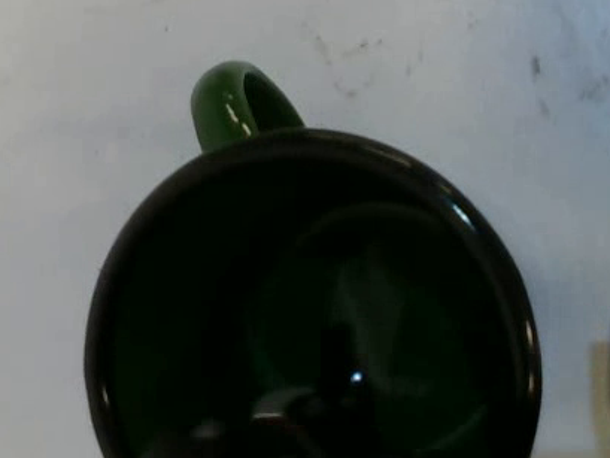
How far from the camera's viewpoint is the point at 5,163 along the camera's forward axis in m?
0.284

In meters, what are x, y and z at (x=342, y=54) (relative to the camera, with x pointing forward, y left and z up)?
(0.251, -0.010, 0.049)

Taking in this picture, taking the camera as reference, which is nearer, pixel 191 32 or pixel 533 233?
pixel 533 233

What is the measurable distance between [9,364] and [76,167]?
0.065 metres

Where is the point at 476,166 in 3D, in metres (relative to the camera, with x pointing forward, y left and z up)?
(0.240, -0.046, 0.017)

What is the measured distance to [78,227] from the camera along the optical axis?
0.276 metres

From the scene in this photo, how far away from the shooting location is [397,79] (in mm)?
246

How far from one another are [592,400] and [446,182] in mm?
67

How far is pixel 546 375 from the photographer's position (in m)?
0.235

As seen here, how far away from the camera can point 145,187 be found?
270 mm

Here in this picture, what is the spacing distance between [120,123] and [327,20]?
70mm

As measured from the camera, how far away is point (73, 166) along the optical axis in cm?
27.7

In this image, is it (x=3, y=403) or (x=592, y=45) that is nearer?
(x=592, y=45)

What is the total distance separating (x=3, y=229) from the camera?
0.933 ft

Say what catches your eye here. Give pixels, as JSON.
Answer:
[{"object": "green mug", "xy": [313, 315]}]

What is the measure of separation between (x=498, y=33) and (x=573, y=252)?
0.200 ft

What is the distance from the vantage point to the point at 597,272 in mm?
231
